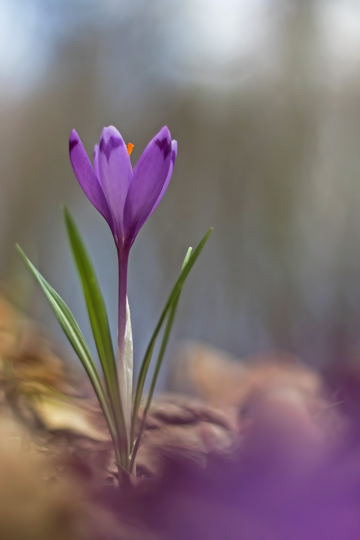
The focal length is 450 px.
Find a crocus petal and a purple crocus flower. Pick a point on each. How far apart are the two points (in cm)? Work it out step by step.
Crocus petal: pixel (147, 183), depth ≈ 14.3 cm
Purple crocus flower: pixel (124, 190), depth ≈ 14.5 cm
Gap across the image ≈ 0.8 cm
Depth gap = 14.5 - 14.3 = 0.2 cm
Straight-line distance = √(gap across the image² + depth gap²) = √(0.8² + 0.2²) = 0.8 cm
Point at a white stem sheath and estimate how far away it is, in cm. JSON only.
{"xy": [126, 371], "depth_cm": 16.0}
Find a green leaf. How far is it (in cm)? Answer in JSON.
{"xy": [98, 327], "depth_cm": 14.9}
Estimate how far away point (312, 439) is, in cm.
10.0
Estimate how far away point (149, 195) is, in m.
0.146
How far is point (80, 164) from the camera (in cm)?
14.7
